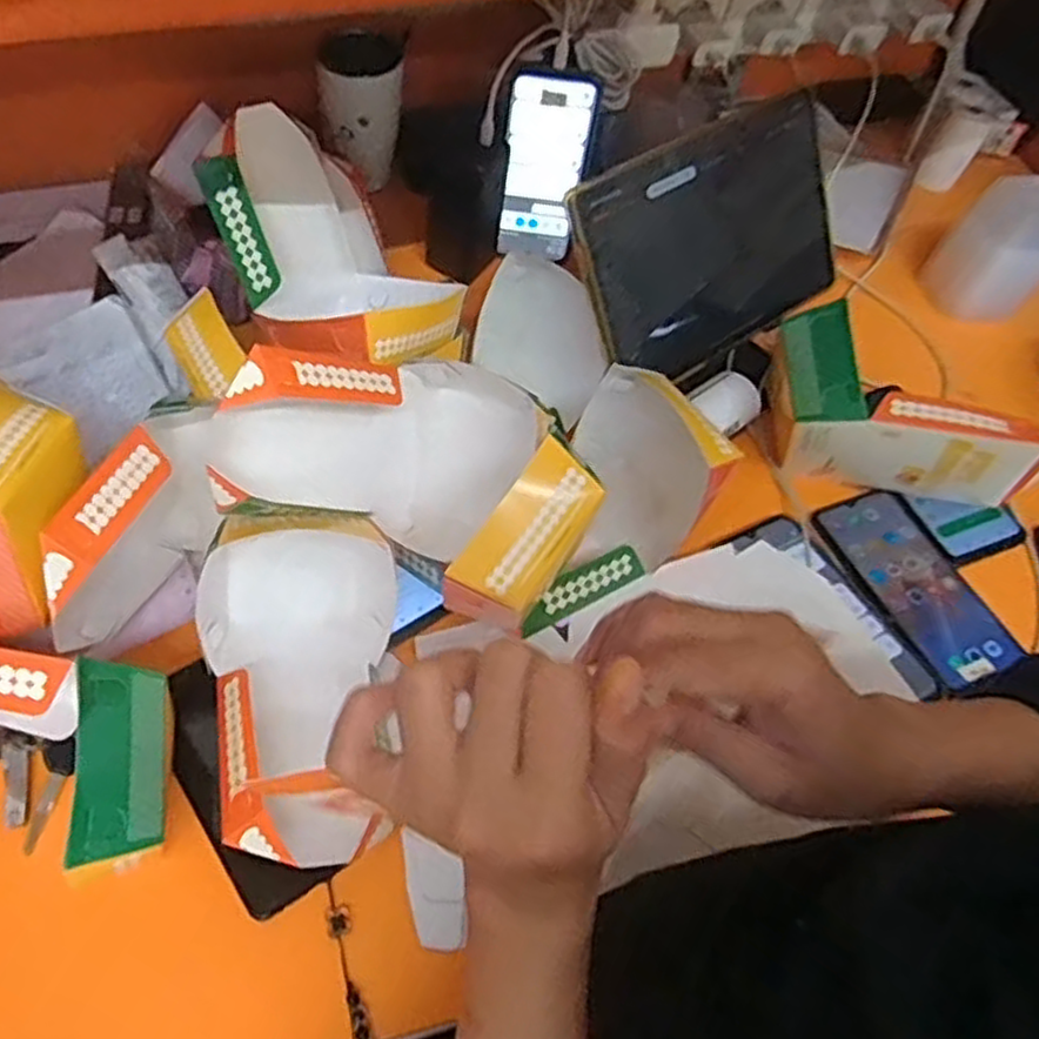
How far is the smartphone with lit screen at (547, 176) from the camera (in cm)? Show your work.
Edge pixels: (559, 71), (527, 253)
Actual size ≈ 16.8 cm
Apparent size = √((559 − 527)² + (253 − 71)²) = 185 px
Focal length ≈ 840 px
Depth = focal length × actual size / apparent size = 840 × 16.8 / 185 = 76.3 cm
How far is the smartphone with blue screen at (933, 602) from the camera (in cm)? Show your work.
Edge pixels: (848, 501), (989, 675)
Actual size ≈ 16.6 cm
Apparent size = √((989 − 848)² + (675 − 501)²) = 224 px
Depth = focal length × actual size / apparent size = 840 × 16.6 / 224 = 62.3 cm
